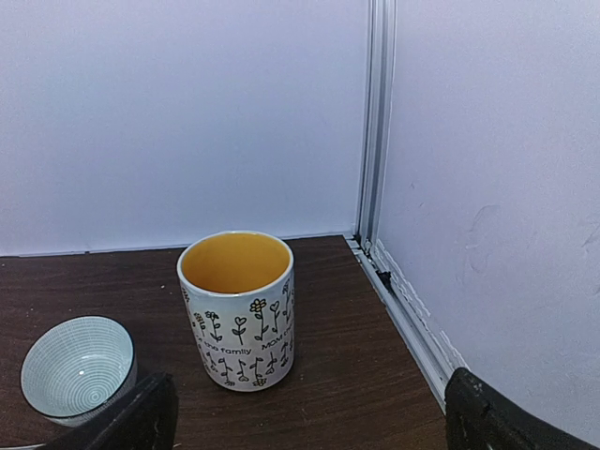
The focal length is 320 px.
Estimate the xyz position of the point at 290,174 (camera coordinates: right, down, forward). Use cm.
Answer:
(-2.2, -7.4, 48.3)

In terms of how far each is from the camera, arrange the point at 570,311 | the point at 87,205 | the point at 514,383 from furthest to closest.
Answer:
the point at 87,205 > the point at 514,383 > the point at 570,311

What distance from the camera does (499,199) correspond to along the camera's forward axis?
25.1cm

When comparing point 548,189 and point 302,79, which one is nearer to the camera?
point 548,189

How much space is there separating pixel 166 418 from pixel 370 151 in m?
0.449

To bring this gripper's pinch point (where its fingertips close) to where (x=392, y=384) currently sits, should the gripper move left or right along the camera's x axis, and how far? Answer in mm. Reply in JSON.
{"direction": "right", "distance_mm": 79}

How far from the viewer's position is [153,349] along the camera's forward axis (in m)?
0.287

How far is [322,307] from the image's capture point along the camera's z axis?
0.360 metres

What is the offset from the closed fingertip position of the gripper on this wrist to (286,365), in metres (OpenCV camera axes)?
(-0.017, 0.069, 0.166)

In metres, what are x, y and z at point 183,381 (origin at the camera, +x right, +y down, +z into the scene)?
(-0.113, 0.147, 0.257)

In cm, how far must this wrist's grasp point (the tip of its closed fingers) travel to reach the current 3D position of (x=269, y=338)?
13.8

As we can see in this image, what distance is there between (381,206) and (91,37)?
524mm

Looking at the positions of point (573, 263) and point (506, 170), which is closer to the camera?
point (573, 263)

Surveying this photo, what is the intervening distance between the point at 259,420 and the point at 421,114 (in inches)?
14.65

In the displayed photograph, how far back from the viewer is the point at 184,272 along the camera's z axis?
8.69 inches

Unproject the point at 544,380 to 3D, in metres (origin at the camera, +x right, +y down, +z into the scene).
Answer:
(0.199, 0.130, 0.189)

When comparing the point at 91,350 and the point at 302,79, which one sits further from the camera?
the point at 302,79

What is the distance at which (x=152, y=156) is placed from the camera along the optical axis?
16.85 inches

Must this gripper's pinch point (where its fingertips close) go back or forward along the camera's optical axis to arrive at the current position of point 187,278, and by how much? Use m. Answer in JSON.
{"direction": "forward", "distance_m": 0.131}

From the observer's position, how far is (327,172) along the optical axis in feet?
1.611

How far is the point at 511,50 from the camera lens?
20.2 cm

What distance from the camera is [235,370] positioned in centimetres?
23.0

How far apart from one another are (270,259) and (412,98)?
0.277 m

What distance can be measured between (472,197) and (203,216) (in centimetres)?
38.0

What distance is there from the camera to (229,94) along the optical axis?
1.358ft

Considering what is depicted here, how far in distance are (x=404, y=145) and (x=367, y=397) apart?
317 millimetres

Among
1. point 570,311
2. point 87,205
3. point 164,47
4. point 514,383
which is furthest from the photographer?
point 87,205
